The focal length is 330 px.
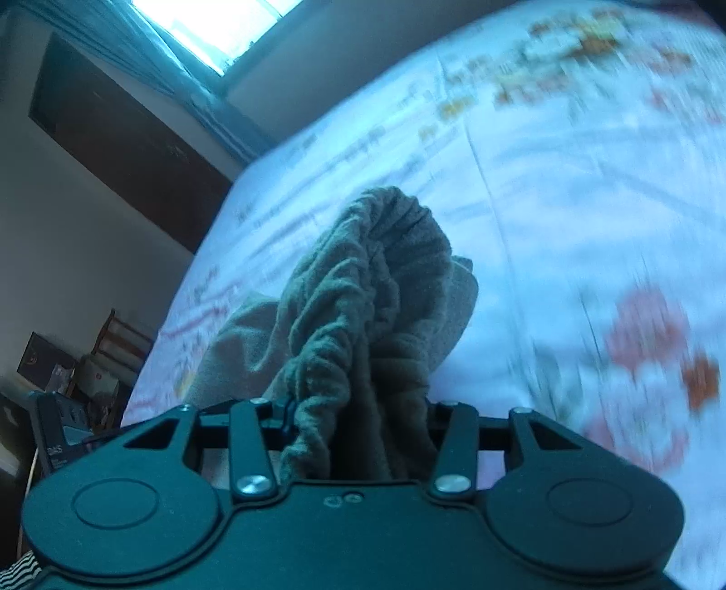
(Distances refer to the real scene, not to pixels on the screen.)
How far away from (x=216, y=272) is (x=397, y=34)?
1256mm

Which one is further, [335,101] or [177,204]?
[177,204]

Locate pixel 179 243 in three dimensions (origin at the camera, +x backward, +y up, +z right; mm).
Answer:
(-2417, 504, -1391)

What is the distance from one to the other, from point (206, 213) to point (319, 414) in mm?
2365

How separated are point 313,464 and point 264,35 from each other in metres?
1.756

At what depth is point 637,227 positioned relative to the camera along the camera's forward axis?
173 millimetres

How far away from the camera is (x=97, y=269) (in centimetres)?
186.8

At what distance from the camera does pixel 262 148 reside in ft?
5.221

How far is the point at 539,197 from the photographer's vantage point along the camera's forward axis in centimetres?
25.3

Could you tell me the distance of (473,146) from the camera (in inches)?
14.09

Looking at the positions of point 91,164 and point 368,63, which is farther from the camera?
point 91,164

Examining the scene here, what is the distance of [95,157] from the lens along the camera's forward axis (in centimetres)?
174.3

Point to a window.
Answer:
(226, 32)

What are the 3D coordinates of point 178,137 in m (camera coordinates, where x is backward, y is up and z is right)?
(-1.646, 1.012, -1.050)

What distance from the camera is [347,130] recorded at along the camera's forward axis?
0.738 meters

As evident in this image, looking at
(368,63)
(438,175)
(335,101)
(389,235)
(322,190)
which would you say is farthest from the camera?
(335,101)

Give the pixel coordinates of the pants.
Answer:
(363, 290)

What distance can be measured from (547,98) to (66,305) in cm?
255.1

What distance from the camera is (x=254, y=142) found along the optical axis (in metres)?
1.563
